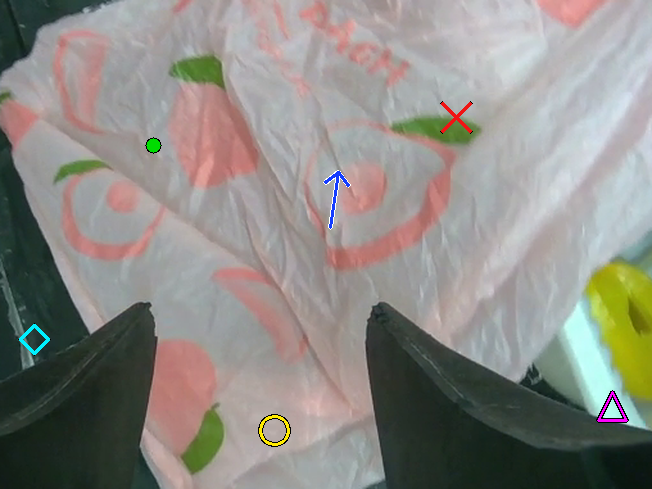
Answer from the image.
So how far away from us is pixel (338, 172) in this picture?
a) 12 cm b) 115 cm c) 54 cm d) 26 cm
d
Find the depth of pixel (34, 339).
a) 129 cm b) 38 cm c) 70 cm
b
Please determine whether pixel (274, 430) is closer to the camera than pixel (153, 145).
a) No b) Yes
b
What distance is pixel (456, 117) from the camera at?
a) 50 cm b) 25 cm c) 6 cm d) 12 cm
b
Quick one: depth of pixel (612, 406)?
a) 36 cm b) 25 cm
b
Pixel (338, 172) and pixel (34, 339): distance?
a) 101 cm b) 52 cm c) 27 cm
c
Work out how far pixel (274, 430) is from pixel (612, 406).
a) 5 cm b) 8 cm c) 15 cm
c
